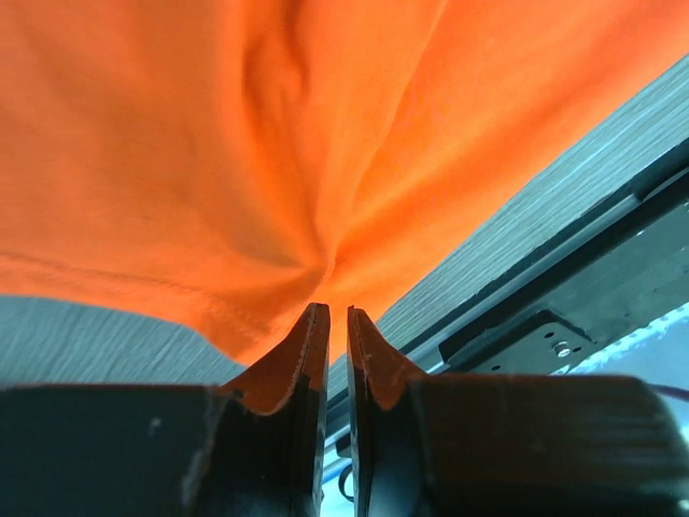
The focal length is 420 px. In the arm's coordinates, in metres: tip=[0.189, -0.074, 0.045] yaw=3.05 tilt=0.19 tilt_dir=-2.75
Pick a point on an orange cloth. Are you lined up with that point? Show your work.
Orange cloth: at (221, 164)
Where the gripper would land: (325, 264)
Error right in the image: about -0.031 m
Error up in the image: about 0.046 m
Image right, in the arm's axes = (cos(yaw), sin(yaw)) = (cos(3.05), sin(3.05)) = (-0.996, 0.091)
Image up, in the arm's axes = (-sin(yaw), cos(yaw)) = (-0.091, -0.996)
Move = error right * image right + error up * image up = -0.031 * (-0.996, 0.091) + 0.046 * (-0.091, -0.996) = (0.027, -0.049) m
New position = tip + move = (0.189, -0.074) + (0.027, -0.049) = (0.216, -0.123) m
Length of the move = sqrt(0.027^2 + (-0.049)^2) = 0.056 m
Lined up (within 0.02 m)? 0.056 >= 0.02, so no
